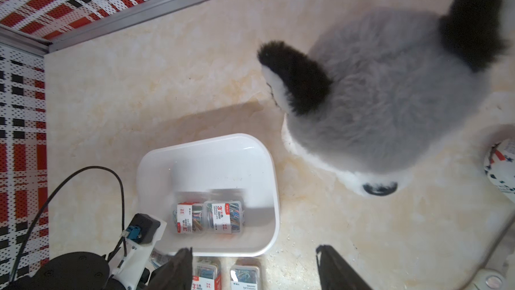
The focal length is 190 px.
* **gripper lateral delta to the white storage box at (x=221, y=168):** left: 6.1 cm
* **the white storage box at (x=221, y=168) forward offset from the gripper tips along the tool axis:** 24.2 cm
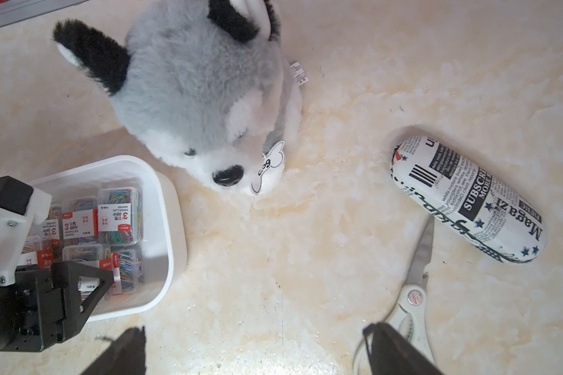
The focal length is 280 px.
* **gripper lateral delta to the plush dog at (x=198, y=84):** left: 3.1 cm
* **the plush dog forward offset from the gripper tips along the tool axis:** 9.1 cm
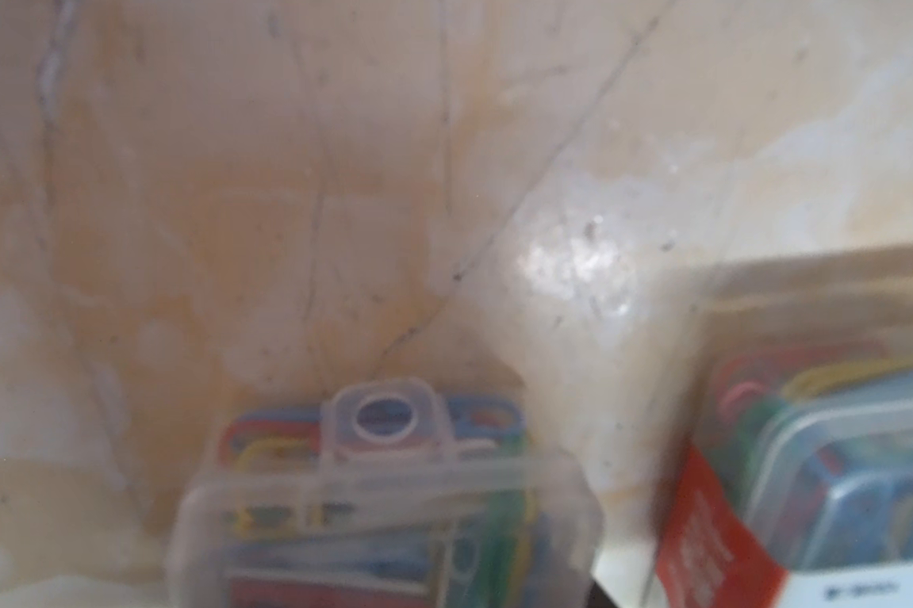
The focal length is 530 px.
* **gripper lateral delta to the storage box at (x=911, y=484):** right: 6.9 cm
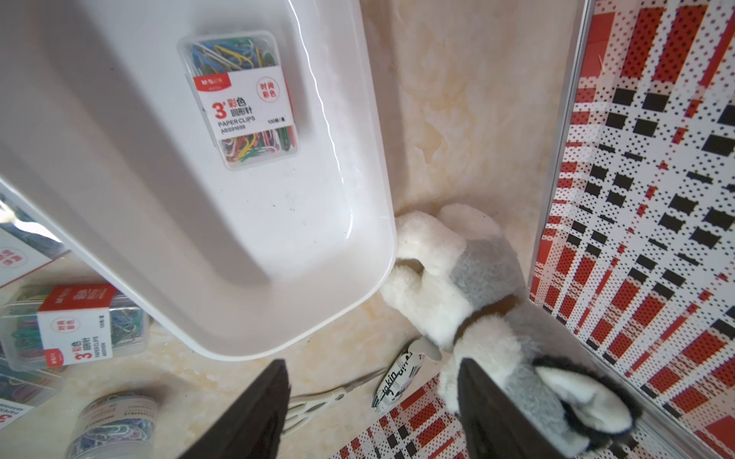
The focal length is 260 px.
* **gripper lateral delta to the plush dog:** right: 8.8 cm
